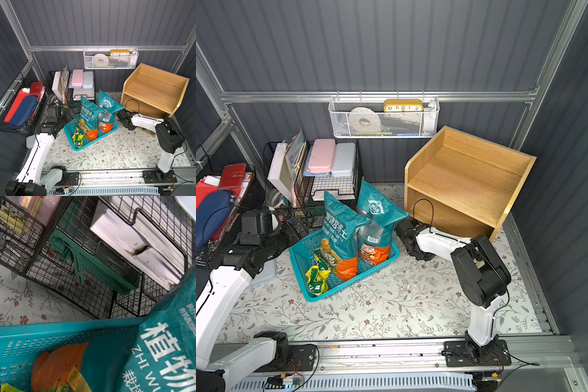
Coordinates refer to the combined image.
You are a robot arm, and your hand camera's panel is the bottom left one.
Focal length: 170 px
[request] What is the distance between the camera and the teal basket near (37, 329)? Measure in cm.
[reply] 19.4 cm
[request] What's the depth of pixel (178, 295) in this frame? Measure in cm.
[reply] 17.0 cm
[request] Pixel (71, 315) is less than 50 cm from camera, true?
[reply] yes
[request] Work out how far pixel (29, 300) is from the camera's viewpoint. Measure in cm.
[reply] 30.5 cm
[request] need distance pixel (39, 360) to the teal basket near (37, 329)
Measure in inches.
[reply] 3.5 in
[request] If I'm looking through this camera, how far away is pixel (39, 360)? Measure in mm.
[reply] 254 mm
